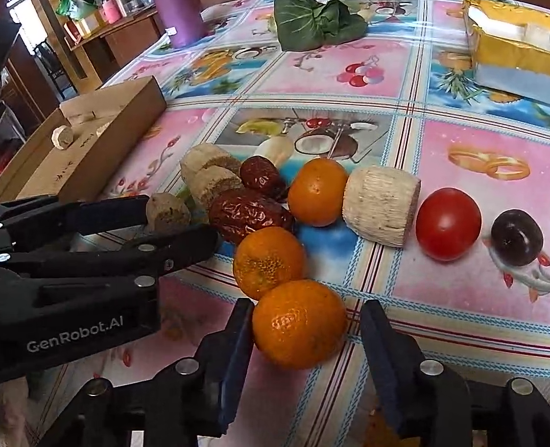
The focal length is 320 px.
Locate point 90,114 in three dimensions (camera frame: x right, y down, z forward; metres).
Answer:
(-0.232, -0.133, 0.324)

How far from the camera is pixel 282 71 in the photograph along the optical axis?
27.5cm

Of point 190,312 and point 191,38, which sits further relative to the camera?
point 191,38

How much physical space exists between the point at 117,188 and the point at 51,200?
0.077 meters

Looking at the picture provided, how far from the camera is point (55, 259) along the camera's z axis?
0.308 ft

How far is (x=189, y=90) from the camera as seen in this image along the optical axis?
0.302 meters

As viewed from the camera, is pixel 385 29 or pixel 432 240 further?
pixel 385 29

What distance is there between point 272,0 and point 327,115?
39.2 cm

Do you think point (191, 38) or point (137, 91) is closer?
point (137, 91)

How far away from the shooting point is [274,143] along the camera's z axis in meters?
0.208

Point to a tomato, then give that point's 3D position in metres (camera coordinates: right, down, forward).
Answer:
[447,224], at (0.070, 0.000, 0.114)

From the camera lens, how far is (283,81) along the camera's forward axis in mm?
260

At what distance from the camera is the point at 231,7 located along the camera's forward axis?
495 mm

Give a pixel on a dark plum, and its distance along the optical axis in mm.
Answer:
(516, 236), 106 mm

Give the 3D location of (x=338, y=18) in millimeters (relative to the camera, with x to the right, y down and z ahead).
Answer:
(66, -232, 294)

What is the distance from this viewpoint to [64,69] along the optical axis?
176.4 cm

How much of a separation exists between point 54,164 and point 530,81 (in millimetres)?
472

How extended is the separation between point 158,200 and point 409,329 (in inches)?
5.56

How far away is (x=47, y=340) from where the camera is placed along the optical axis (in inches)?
2.65
